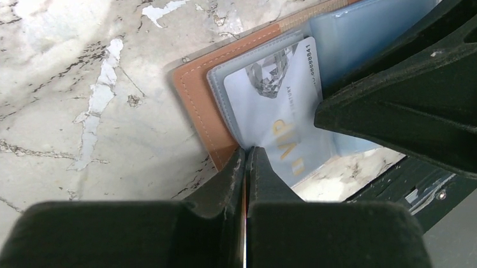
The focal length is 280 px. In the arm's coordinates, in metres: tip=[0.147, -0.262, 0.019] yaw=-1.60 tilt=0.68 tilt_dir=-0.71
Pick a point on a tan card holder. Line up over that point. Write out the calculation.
Tan card holder: pixel (189, 76)
Where the gripper would land: (243, 146)
Offset right in the picture ≈ -0.027 m
Offset up in the picture ≈ 0.043 m
Picture right, in the arm's axes = (cos(yaw), sin(yaw)) = (cos(-1.60), sin(-1.60)) = (-0.029, -1.000)
Picture up, in the arm's axes = (-sin(yaw), cos(yaw)) = (1.000, -0.029)
Move = offset right · picture right + offset up · picture up = -0.027 · (-0.029, -1.000) + 0.043 · (1.000, -0.029) = (0.044, 0.026) m
Target = tip + move = (0.147, -0.262) + (0.044, 0.026) = (0.191, -0.236) m
Distance to move = √(0.044² + 0.026²) = 0.051 m
Already lined up (within 0.02 m)? 0.051 ≥ 0.02, so no
